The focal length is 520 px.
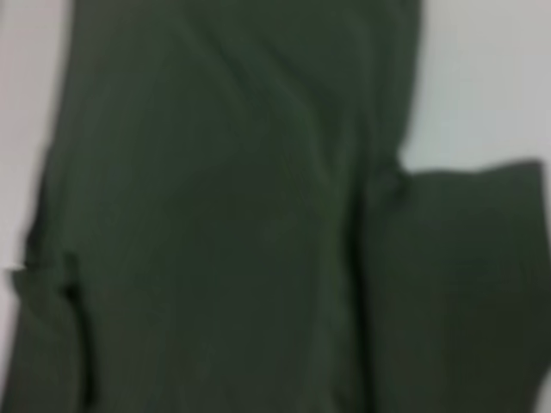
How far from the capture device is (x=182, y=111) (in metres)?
0.466

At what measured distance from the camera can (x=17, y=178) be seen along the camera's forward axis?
66.0 centimetres

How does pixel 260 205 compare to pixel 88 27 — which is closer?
pixel 260 205

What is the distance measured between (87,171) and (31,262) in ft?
0.387

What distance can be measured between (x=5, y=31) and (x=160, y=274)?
2.026ft

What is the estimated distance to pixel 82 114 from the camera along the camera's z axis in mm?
592

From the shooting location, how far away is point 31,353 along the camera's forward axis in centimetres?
51.5

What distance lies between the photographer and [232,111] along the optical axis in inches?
16.54

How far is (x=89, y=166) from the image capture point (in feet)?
1.805

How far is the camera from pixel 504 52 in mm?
292

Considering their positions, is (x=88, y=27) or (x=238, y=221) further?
(x=88, y=27)

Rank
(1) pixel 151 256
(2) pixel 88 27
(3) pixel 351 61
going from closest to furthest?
1. (3) pixel 351 61
2. (1) pixel 151 256
3. (2) pixel 88 27

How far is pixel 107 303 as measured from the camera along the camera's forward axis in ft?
1.548

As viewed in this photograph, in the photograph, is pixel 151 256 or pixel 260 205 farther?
pixel 151 256

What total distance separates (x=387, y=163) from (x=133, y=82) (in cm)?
32.1

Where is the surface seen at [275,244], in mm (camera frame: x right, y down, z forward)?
(-4, 26, 362)

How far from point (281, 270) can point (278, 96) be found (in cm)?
13.1

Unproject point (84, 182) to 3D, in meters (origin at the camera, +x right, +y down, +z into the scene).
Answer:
(-0.204, -0.026, 0.547)

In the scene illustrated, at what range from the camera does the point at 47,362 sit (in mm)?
499

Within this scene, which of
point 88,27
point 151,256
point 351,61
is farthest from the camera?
point 88,27

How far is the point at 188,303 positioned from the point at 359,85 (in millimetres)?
206

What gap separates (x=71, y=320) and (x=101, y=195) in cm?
12.2

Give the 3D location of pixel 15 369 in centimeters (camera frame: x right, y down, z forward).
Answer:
(-26.4, 16.2, 52.5)
